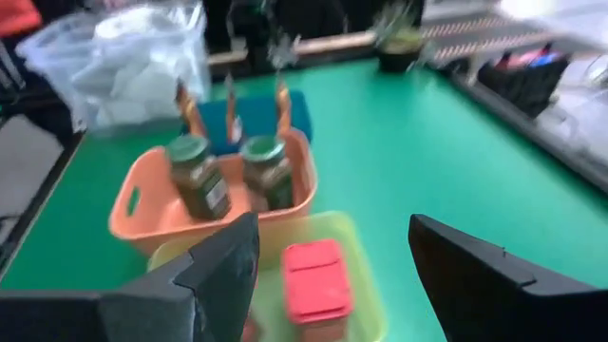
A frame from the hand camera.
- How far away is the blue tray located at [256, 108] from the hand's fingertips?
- 16.7 inches
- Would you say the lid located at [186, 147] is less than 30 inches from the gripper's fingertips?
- Yes
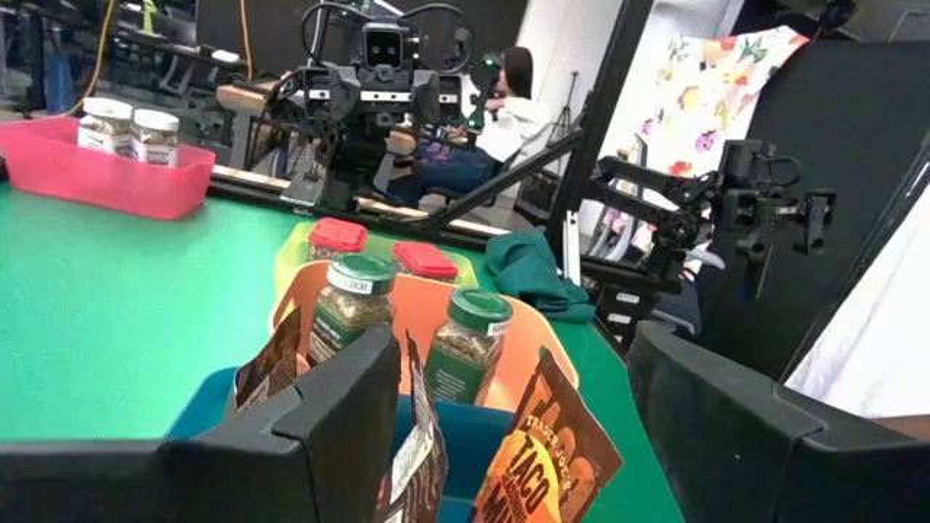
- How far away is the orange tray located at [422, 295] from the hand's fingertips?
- 12.5 inches
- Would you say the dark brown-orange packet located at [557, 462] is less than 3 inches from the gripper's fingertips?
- No
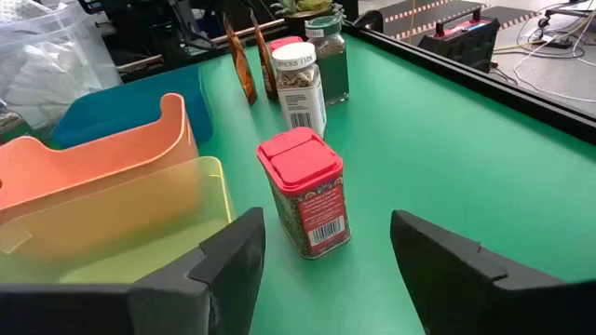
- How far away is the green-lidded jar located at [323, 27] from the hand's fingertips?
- 12.5 inches
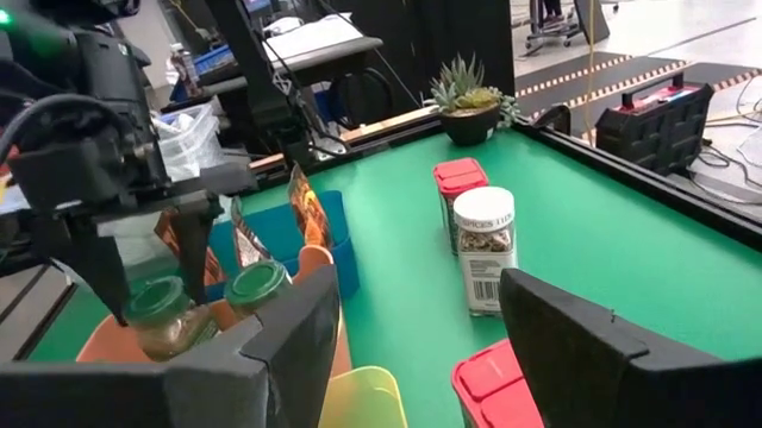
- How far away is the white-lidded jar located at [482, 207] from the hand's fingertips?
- 7.5 inches
